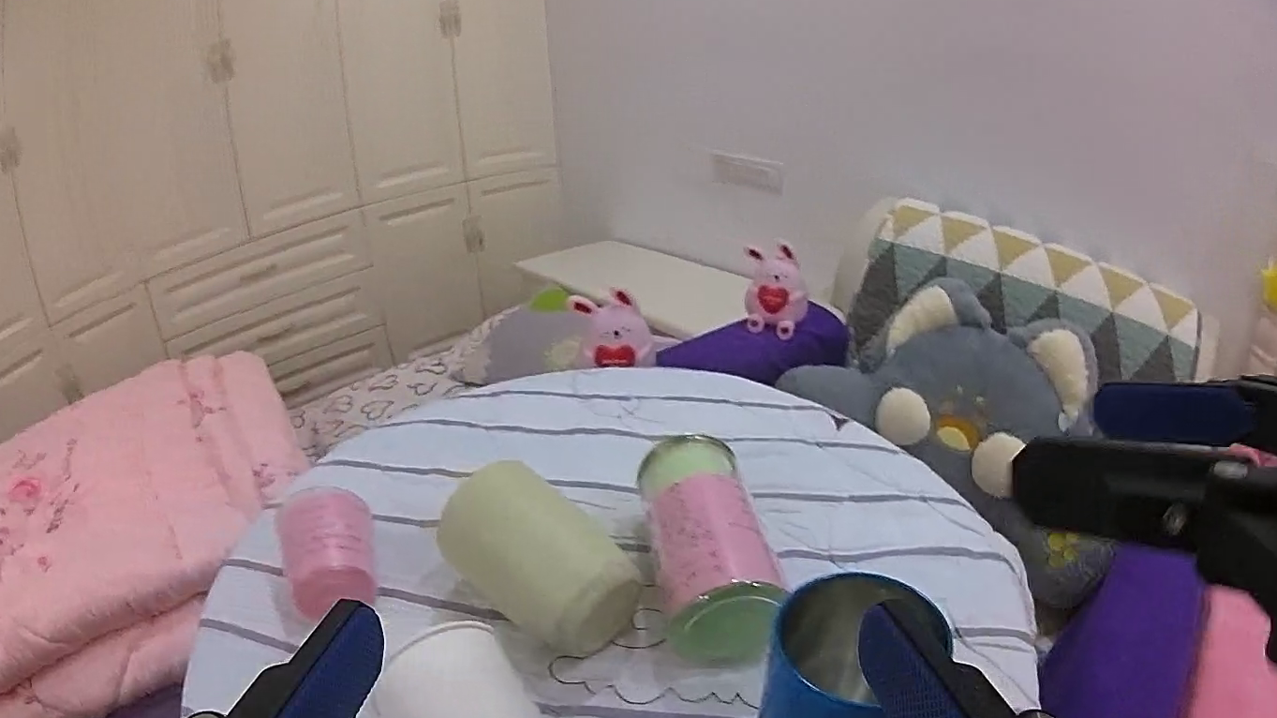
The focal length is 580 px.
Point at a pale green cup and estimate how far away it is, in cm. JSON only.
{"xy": [537, 553], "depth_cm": 29.0}
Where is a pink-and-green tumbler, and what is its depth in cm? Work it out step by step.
Pixel: (710, 544)
Opposite edges: (656, 562), (766, 538)
Apparent size = √((766 − 656)² + (562 − 538)²) = 113 px
Physical size ≈ 5.8 cm
Distance = focal length × physical size / apparent size = 580 × 5.8 / 113 = 29.8 cm
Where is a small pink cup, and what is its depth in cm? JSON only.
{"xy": [326, 548], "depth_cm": 30.6}
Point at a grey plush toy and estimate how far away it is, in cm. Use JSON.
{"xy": [977, 403], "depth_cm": 73.3}
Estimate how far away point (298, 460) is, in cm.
95.5
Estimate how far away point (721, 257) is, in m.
1.608
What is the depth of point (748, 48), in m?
1.200
